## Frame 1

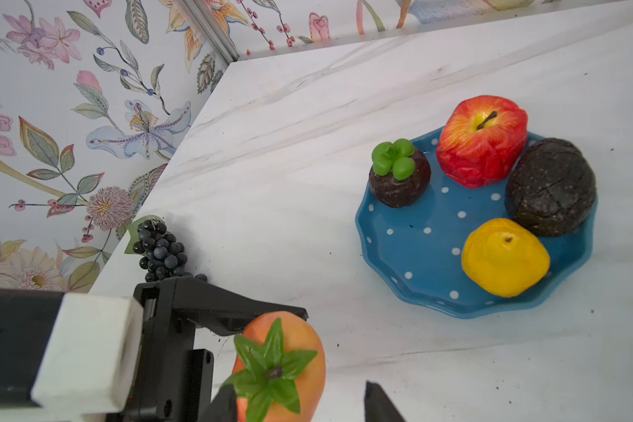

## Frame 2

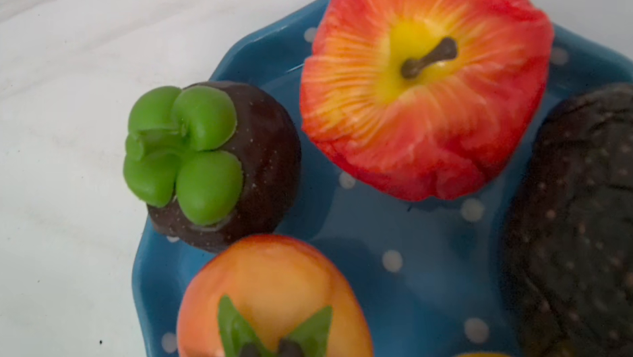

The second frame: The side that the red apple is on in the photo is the right.
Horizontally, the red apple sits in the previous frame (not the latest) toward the right.
